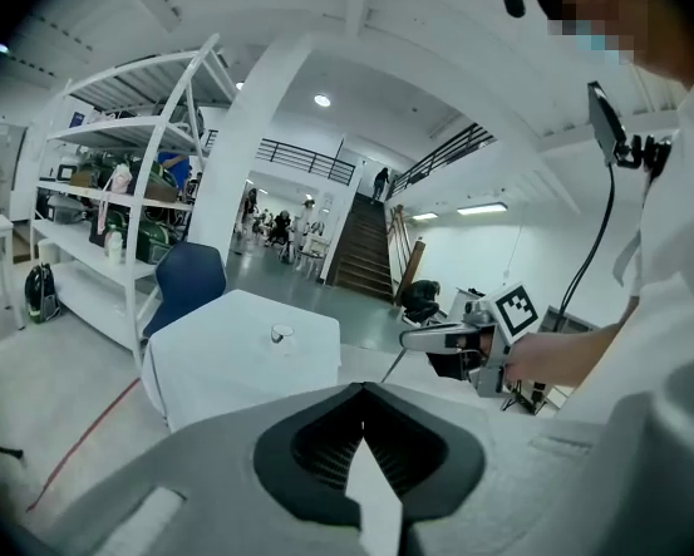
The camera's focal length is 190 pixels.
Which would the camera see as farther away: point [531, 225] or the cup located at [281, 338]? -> point [531, 225]
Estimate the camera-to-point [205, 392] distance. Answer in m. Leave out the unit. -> 0.39
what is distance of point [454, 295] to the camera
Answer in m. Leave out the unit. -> 3.54
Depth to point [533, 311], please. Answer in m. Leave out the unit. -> 0.17
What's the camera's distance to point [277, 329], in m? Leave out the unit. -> 0.64
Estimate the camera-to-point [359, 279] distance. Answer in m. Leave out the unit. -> 3.69
